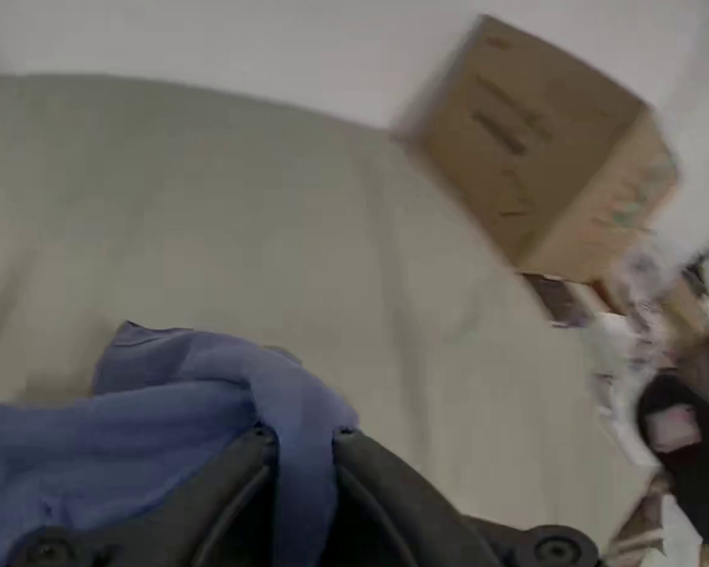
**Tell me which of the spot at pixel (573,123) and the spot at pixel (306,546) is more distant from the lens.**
the spot at pixel (573,123)

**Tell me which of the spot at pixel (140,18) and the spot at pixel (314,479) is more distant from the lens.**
the spot at pixel (140,18)

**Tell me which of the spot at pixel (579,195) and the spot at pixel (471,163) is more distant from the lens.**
the spot at pixel (471,163)

